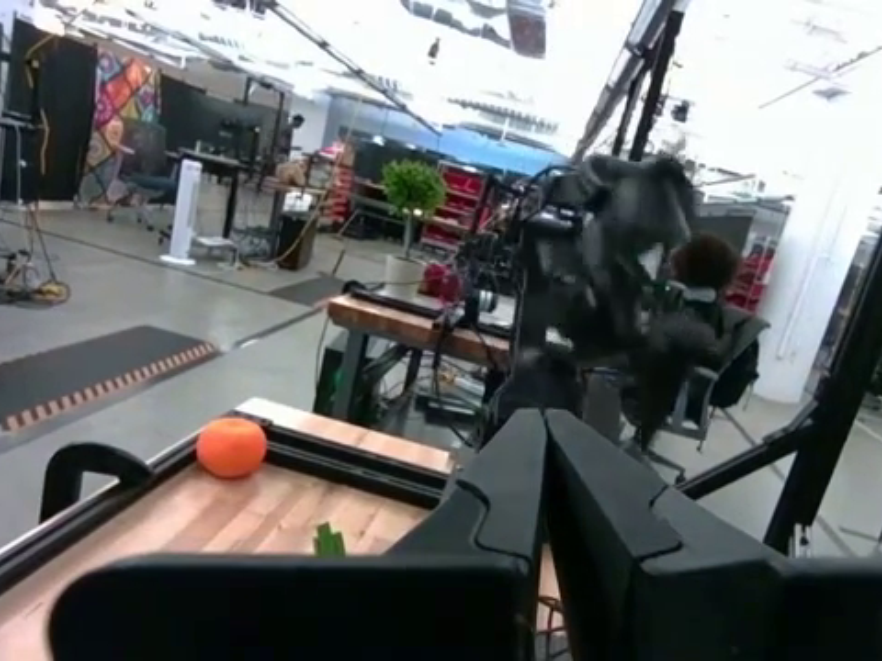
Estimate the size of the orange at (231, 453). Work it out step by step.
Physical span ≈ 7.1 cm
Edges: (231, 417), (231, 478)
Span in the image = 478 - 417 = 61 px
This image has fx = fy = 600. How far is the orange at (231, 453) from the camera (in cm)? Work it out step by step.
Distance = focal length * physical span / span in the image = 600 * 7.1 / 61 = 69.8 cm
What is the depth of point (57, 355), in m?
2.857
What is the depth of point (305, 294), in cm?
514.2
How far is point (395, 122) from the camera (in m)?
5.377
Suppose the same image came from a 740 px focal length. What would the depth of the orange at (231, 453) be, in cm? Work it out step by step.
Distance = focal length * physical span / span in the image = 740 * 7.1 / 61 = 86.1 cm
